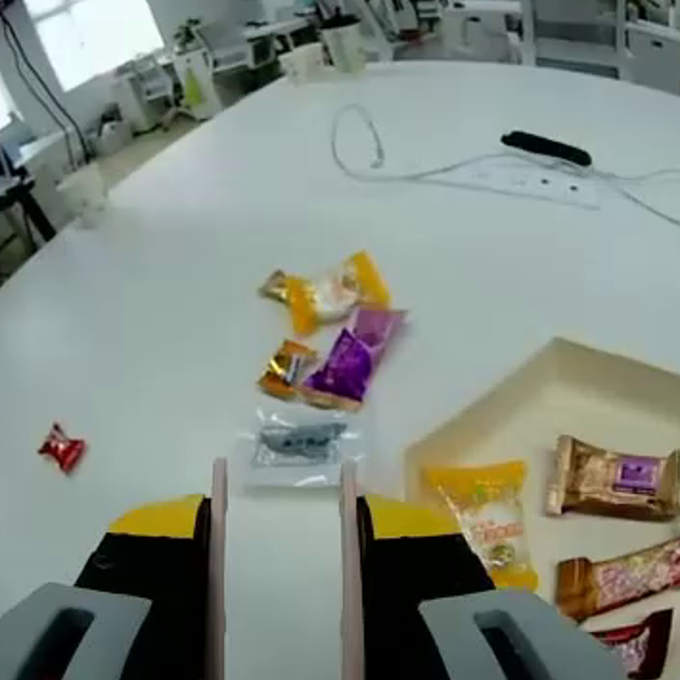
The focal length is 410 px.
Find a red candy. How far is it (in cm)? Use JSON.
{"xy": [68, 449], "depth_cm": 26.4}
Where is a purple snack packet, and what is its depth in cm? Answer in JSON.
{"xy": [340, 382], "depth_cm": 24.4}
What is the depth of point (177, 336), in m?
0.334
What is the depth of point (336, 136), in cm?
54.8
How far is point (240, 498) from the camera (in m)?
0.217
